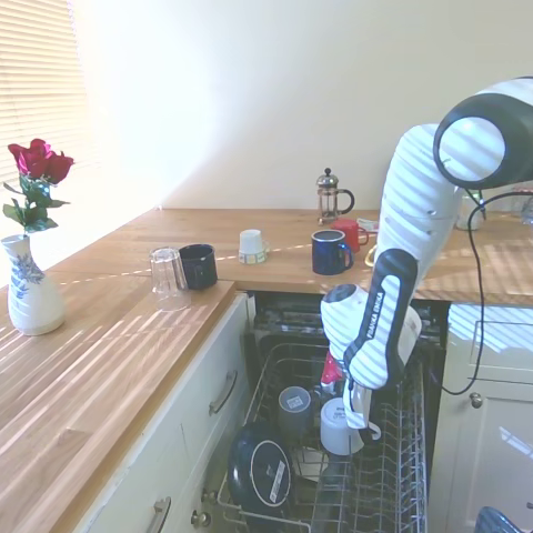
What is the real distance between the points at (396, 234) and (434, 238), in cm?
5.3
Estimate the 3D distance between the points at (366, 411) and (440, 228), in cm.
40.5
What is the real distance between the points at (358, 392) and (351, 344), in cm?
9.1
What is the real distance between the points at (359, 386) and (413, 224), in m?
0.35
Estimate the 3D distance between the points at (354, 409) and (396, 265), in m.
0.32
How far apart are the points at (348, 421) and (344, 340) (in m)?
0.16
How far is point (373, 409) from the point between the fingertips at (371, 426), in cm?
4.2
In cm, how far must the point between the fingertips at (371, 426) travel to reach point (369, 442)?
4.9
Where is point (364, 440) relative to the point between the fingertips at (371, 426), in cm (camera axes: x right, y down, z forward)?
-2.5, 1.1, -4.5
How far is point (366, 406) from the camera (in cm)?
85.8
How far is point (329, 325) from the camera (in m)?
0.82
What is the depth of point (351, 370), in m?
0.84
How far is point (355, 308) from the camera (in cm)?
79.7
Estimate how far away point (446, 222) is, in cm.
63.7
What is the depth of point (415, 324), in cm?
77.7
